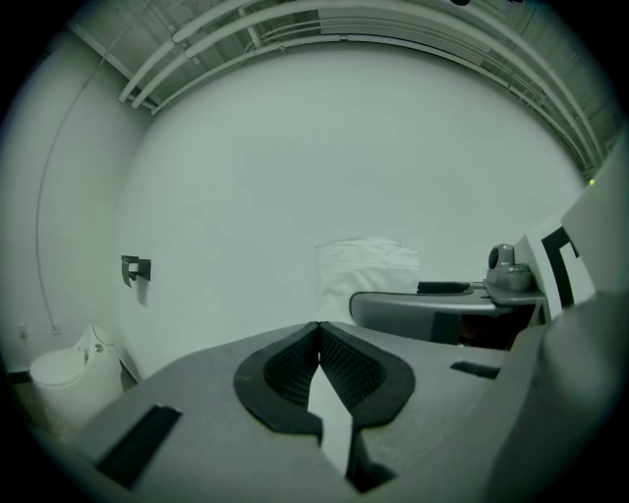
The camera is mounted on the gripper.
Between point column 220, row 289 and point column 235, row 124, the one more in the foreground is point column 220, row 289.
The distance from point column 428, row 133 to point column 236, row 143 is 26 inches.
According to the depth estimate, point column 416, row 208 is 13 inches from the camera.
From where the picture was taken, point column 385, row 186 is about 13 inches away.
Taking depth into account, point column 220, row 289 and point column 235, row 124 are 26 inches apart.
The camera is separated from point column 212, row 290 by 15 inches.
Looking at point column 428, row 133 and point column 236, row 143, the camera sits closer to point column 428, row 133.
